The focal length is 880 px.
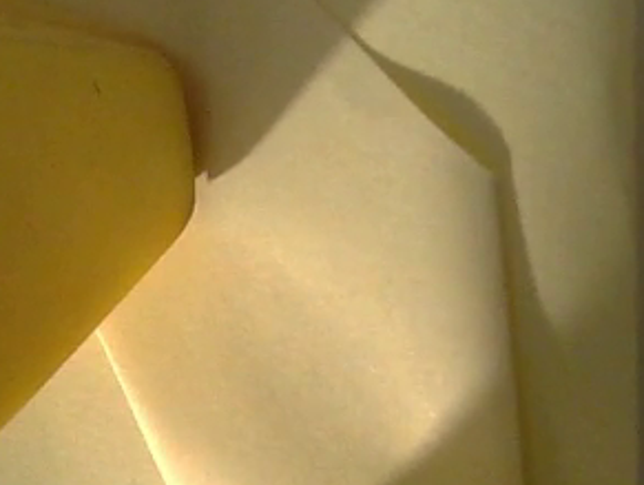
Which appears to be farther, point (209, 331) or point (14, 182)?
point (209, 331)

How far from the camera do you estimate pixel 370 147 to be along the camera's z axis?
2.77 inches

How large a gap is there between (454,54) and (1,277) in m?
0.04

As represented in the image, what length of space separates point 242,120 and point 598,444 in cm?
3.8

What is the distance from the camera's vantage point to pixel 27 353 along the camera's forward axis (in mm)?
61

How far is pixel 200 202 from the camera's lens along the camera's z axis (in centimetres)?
8.0

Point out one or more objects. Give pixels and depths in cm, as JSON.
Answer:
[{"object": "sheet", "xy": [397, 333], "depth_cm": 7.2}]

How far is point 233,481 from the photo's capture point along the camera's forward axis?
0.09 m

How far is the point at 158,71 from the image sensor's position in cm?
7.2

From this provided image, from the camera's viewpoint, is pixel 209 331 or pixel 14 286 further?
pixel 209 331

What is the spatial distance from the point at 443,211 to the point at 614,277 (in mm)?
13

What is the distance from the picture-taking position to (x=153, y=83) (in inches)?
2.82

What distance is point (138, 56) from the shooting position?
0.232 ft

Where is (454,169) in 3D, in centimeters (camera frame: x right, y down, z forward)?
(1.0, -0.5, 6.7)

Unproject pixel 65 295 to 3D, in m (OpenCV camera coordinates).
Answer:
(-0.019, 0.004, 0.064)

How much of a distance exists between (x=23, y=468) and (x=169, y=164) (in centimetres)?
5.2

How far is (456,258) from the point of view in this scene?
6.8 centimetres
